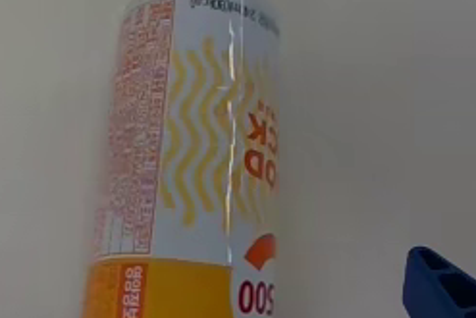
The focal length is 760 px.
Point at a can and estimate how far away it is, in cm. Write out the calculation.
Location: (187, 222)
Edges: (94, 221), (273, 229)
Span in pixels = sqrt((273 - 94)**2 + (229 - 221)**2) = 179 px
Physical span ~ 4.9 cm
Depth = focal length * physical span / span in pixels = 760 * 4.9 / 179 = 20.8 cm
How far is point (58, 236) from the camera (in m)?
0.249
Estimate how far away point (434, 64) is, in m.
0.250
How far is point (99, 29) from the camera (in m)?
0.289
